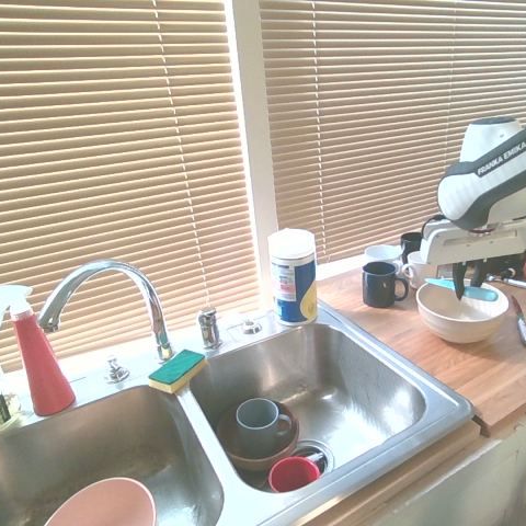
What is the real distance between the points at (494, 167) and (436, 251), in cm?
26.2
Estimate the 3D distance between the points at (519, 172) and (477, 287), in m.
0.38
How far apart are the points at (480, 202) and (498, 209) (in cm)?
4.3
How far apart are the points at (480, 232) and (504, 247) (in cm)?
7.4
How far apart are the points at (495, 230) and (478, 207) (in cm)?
21.9
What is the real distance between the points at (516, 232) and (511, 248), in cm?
3.0
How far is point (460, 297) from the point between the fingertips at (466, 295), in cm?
2.1
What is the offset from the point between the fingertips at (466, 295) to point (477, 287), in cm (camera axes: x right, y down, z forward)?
1.4, -1.7, -2.1
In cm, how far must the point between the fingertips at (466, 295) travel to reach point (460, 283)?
4.6
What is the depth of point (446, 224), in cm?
77.4
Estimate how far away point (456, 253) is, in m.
0.79
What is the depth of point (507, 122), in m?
0.66
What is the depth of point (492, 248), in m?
0.80
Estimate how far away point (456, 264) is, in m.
0.82
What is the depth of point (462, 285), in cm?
84.3
